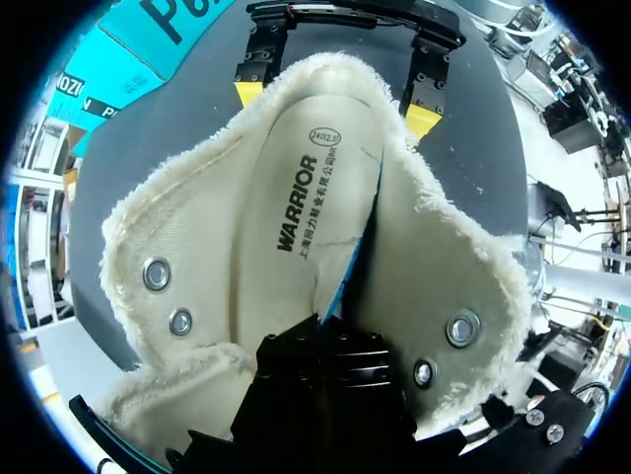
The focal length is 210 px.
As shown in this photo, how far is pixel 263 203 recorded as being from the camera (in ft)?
0.335

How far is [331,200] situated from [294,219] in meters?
0.021

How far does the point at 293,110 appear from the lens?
0.102m

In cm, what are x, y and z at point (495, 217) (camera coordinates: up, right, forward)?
(1.9, 13.4, 11.9)

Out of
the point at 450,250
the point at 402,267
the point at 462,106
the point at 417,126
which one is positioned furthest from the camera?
the point at 462,106

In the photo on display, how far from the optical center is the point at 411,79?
0.081m

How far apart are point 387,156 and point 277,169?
5.6cm

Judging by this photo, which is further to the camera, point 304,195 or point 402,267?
point 304,195

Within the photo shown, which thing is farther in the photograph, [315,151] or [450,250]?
[315,151]

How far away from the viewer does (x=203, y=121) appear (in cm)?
13.5

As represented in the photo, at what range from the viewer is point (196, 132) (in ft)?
0.445

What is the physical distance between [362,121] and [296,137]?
0.038 metres

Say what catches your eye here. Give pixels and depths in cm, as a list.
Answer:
- insole (306,207): 10.4 cm

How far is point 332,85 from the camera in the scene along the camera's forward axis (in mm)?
97

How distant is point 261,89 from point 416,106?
0.284ft

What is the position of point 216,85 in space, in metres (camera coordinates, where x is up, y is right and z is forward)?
(0.146, -0.097, 0.133)

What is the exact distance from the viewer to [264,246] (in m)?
0.102

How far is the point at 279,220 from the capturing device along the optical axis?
0.103 meters
